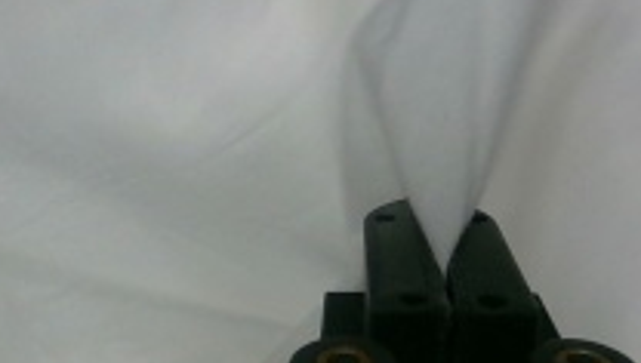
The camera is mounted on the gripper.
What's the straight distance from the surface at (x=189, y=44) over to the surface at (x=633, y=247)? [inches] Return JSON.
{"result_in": 5}

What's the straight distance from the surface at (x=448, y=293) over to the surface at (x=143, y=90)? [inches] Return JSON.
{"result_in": 5}

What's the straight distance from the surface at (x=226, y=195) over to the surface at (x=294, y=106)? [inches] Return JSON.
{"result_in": 1}

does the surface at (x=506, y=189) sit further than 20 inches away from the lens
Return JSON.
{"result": false}

